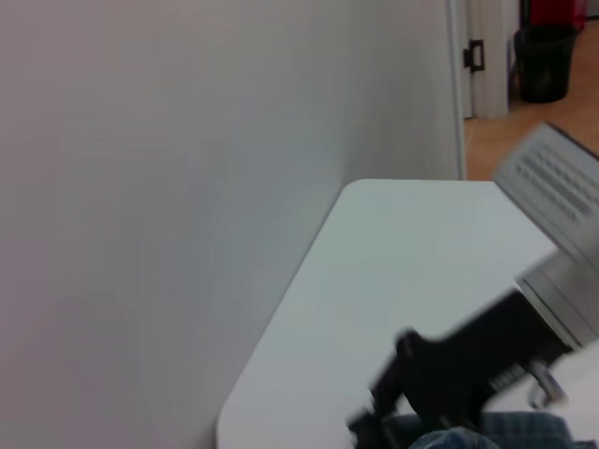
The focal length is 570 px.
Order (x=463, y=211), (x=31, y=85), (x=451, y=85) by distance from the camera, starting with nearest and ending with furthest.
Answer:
(x=31, y=85)
(x=463, y=211)
(x=451, y=85)

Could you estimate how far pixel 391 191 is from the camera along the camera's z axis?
30.03 inches

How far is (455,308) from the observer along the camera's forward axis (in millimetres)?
575

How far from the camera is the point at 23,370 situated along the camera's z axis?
1.161 ft

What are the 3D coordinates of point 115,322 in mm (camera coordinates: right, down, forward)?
(-130, 70, 420)

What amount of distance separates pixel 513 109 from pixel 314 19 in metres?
2.219

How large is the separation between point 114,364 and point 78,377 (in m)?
0.034

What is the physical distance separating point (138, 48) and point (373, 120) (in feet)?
1.833

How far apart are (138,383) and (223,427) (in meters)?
0.115

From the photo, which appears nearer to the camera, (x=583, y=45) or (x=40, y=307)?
(x=40, y=307)

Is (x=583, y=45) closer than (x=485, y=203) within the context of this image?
No

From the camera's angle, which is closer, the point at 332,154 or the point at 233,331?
the point at 233,331

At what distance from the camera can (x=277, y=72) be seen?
61.1 centimetres

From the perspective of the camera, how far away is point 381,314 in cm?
59.0

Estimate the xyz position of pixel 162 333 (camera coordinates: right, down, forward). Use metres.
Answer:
(-0.108, 0.088, 0.469)

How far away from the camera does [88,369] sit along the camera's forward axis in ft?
1.317

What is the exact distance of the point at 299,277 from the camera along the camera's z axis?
2.196ft

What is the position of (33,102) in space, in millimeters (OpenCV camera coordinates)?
(-155, -74, 344)

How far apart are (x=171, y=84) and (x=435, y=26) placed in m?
0.949

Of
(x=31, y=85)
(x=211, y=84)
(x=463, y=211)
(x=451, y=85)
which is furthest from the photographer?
(x=451, y=85)

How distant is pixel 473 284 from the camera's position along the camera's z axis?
0.594 metres

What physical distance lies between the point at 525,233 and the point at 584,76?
97.97 inches

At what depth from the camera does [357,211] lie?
2.443 feet
